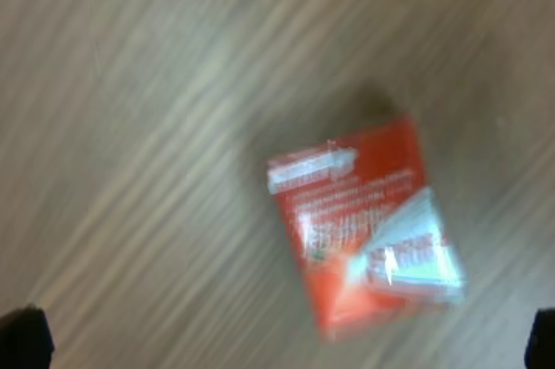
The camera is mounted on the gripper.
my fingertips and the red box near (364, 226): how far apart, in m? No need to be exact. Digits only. 0.14
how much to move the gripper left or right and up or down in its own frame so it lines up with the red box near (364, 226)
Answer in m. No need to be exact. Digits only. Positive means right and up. 0.04, -0.05
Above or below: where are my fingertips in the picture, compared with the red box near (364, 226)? below
